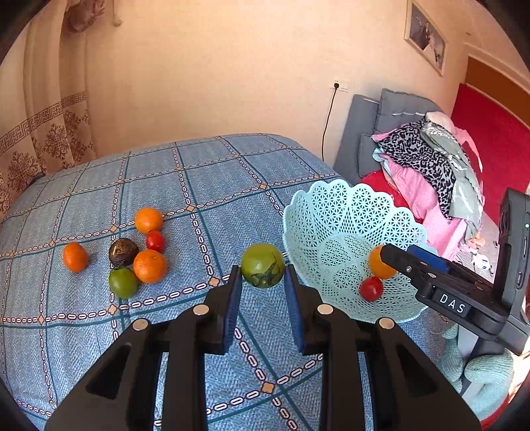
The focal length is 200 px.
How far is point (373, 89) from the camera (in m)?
1.223
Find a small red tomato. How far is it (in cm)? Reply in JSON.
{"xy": [370, 289], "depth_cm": 19.8}
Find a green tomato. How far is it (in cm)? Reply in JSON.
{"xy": [262, 261], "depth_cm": 11.5}
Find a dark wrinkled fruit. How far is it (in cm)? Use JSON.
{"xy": [124, 250], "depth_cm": 20.1}
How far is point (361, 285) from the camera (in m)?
0.209
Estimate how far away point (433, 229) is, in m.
0.879
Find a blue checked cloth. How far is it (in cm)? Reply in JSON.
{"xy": [221, 193], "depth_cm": 33.2}
